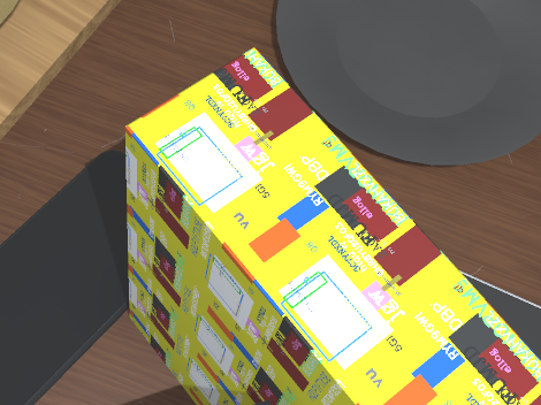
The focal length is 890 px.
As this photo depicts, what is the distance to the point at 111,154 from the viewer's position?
0.498 meters

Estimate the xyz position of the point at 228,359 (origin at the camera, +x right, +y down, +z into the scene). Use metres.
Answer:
(-0.017, 0.062, 0.349)

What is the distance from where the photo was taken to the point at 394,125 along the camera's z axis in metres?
0.529

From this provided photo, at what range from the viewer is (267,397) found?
13.13 inches

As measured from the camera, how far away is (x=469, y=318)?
27.6 cm

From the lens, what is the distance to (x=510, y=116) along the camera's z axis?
540mm

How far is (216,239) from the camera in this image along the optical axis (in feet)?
0.912

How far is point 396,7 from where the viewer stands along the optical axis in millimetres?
575

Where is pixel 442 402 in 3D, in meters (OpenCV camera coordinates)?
(0.050, 0.059, 0.263)

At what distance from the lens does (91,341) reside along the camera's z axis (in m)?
0.452

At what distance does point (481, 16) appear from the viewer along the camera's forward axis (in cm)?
58.1
